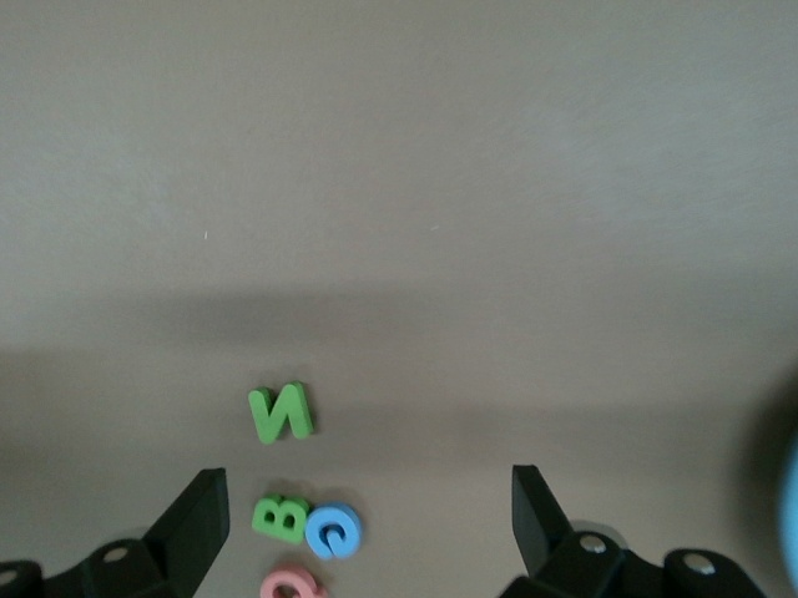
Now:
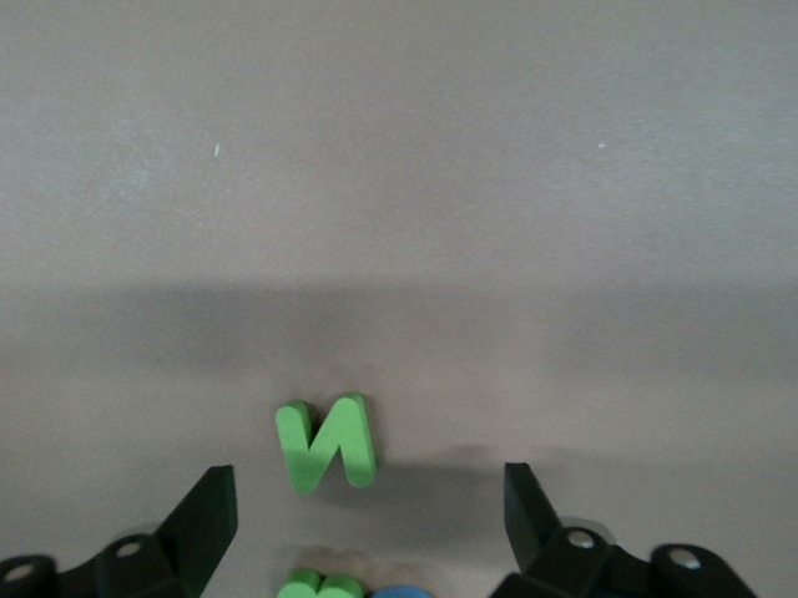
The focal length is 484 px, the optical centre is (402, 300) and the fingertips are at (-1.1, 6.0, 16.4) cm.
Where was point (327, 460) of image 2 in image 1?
[280, 423]
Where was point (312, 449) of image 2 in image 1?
[271, 416]
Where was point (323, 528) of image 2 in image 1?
[280, 466]
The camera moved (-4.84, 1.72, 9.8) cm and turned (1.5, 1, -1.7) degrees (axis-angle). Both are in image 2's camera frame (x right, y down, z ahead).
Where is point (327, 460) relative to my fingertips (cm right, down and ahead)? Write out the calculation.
In image 1: (280, 423)
Lens distortion: small
Without the rotation = (280, 423) rotated by (-1.5, -1, 1.7) degrees = (266, 433)
Parallax in x = 266 - 327 = -61 px
Pixels from centre = 266 - 402 = -136 px
Depth = (focal length · move right - pixels from centre · move ahead) / parallax = (484 · (-4.84) - (-136) · 9.8) / (-61) = (-2342.56 - (-1332.8)) / (-61) = -1009.76 / (-61) = 16.6 cm
Right of the camera = (x - centre x) · depth / focal length = (327 - 402) · 16.6 / 484 = -2.6 cm
Down from the camera = (y - centre y) · depth / focal length = (460 - 300) · 16.6 / 484 = 5.5 cm
From the fingertips = (right, down, depth) - fingertips = (-2.6, 5.5, 16.6) - (-1.1, 6.0, 16.4) = (-1.5, -0.5, 0.2) cm
Between the fingers? yes
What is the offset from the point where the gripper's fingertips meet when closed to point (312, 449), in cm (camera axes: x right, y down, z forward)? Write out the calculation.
In image 1: (271, 416)
Lens distortion: small
Without the rotation = (271, 416) rotated by (-1.5, -1, 1.7) degrees = (257, 426)
Parallax in x = 257 - 312 = -55 px
Pixels from centre = 257 - 402 = -145 px
Depth = (focal length · move right - pixels from centre · move ahead) / parallax = (484 · (-4.84) - (-145) · 9.8) / (-55) = (-2342.56 - (-1421)) / (-55) = -921.56 / (-55) = 16.8 cm
Right of the camera = (x - centre x) · depth / focal length = (312 - 402) · 16.8 / 484 = -3.1 cm
Down from the camera = (y - centre y) · depth / focal length = (449 - 300) · 16.8 / 484 = 5.2 cm
From the fingertips = (right, down, depth) - fingertips = (-3.1, 5.2, 16.8) - (-1.1, 6.0, 16.4) = (-2.0, -0.8, 0.4) cm
Between the fingers? maybe
